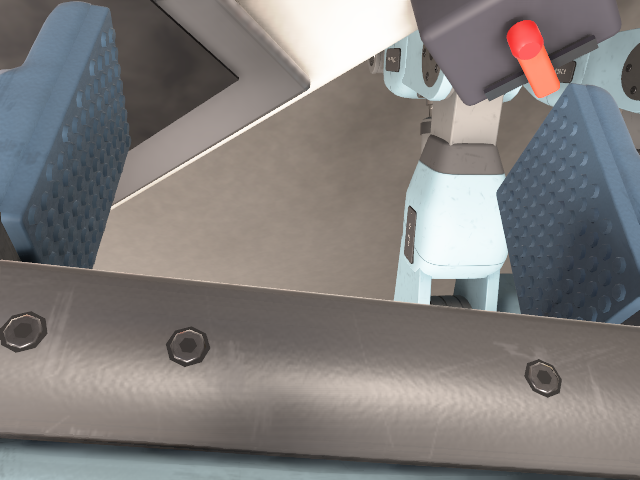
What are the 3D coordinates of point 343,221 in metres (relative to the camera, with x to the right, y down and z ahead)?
(0.084, -0.066, 1.969)

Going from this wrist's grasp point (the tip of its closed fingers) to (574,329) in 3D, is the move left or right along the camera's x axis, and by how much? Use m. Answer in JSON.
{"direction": "right", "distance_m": 0.030}

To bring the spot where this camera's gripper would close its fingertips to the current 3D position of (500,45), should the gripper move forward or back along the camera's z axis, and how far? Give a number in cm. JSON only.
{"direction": "forward", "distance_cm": 26.1}

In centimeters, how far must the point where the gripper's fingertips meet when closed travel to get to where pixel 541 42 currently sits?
28.4

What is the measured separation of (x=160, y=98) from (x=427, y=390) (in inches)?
17.09

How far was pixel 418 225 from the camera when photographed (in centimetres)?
81.5

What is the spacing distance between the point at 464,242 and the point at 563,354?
732 millimetres

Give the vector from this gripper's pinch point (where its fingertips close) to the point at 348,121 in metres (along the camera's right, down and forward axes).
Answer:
(0.076, -0.301, 1.415)

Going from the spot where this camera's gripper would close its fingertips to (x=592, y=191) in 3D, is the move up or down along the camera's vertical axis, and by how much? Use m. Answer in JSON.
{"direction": "down", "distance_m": 0.020}

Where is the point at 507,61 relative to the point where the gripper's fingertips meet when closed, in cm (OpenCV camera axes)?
(13.3, -10.0, 27.4)

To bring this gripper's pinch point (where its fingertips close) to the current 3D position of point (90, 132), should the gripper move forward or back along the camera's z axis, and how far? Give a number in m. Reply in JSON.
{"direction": "back", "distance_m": 0.027}

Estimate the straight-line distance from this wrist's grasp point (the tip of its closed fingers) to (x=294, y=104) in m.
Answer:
1.386

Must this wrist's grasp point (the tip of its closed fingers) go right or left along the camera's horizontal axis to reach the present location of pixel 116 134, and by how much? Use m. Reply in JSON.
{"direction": "left", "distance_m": 0.048}

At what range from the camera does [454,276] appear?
0.836 metres

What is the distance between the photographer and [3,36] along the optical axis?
39.2 centimetres

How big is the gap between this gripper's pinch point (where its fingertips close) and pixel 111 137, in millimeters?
49

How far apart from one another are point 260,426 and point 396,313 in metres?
0.022

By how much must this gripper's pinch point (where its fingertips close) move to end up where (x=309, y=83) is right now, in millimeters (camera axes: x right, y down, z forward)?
(-12, -101, 333)

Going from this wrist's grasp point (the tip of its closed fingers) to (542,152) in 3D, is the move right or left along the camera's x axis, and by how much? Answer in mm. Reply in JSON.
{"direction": "right", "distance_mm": 47}

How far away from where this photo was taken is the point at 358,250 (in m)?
2.151
